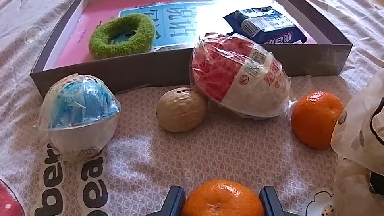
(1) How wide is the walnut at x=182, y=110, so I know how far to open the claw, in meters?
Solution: 0.034 meters
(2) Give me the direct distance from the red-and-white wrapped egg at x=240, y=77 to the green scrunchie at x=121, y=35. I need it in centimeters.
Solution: 16.9 centimeters
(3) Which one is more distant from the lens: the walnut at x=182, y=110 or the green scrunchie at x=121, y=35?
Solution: the green scrunchie
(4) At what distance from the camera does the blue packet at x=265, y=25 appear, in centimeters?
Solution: 22.6 centimeters
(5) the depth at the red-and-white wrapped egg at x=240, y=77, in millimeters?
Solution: 144 millimeters
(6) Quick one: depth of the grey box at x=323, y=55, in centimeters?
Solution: 21.4 centimeters
